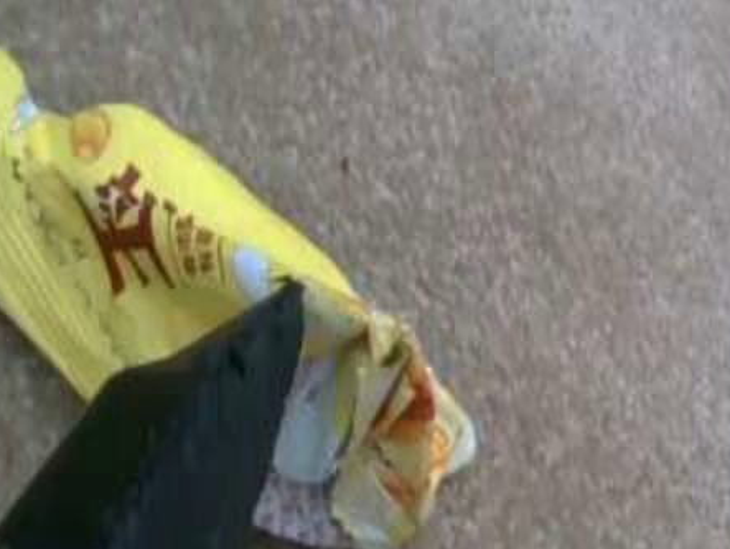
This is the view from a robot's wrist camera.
How far are the crumpled yellow wrapper near (157, 246) and the spot at pixel (455, 546) from each other in cm? Roughly is fine.
Answer:
8 cm
Estimate the camera's range to the spot at pixel (605, 142). (Unit: cm) Roughly is fine.
Answer:
31 cm
How far is the spot at pixel (305, 473) located from the spot at pixel (421, 452) in cm? Roughly is fine.
Answer:
2 cm
